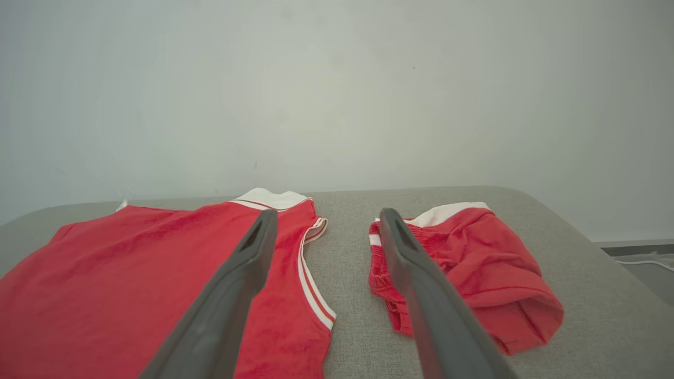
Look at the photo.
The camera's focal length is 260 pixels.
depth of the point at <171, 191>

Roughly 68.8 cm

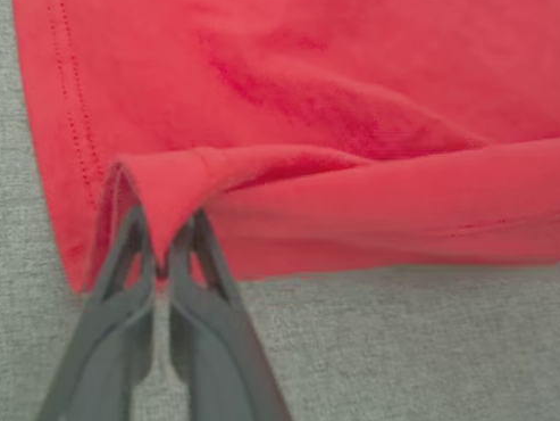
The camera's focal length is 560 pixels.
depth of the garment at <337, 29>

Roughly 20.7 cm

